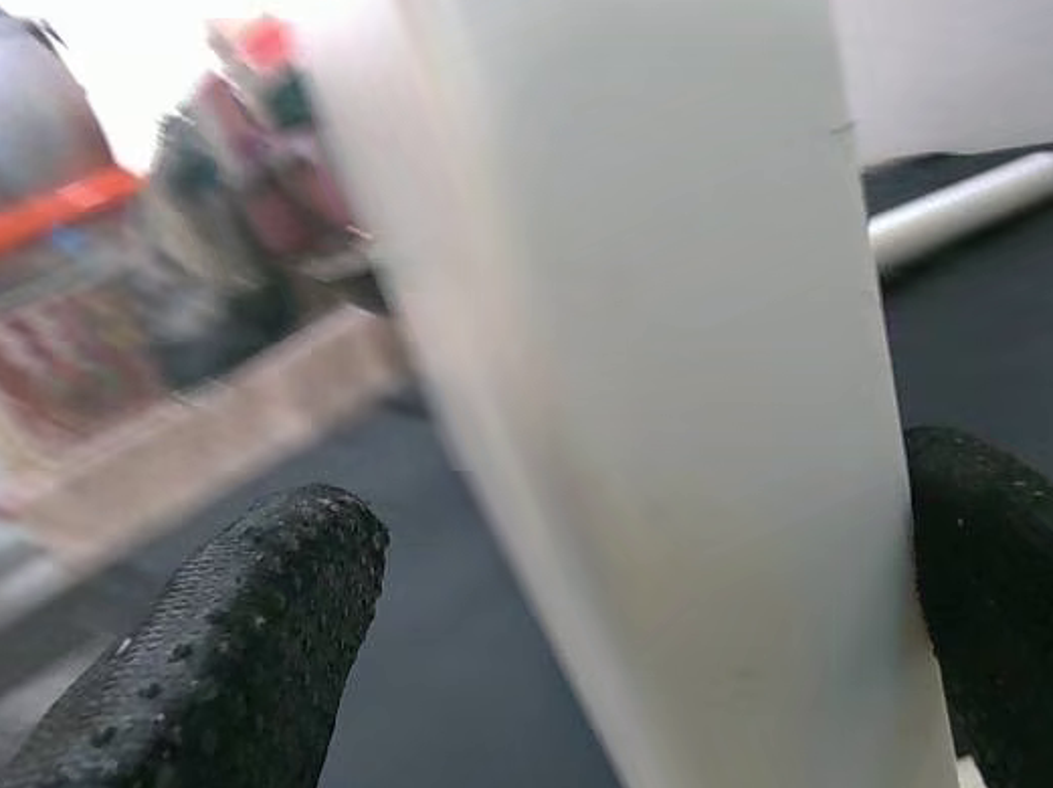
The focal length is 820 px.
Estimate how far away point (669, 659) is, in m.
0.082
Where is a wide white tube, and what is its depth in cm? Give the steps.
Location: (977, 205)
Edges: (966, 181), (985, 227)
Size in pixels = √((985 − 966)² + (227 − 181)²) = 50 px
Actual size ≈ 2.9 cm
Depth = focal length × actual size / size in pixels = 820 × 2.9 / 50 = 47.6 cm
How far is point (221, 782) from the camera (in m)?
0.062
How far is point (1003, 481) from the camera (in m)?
0.081
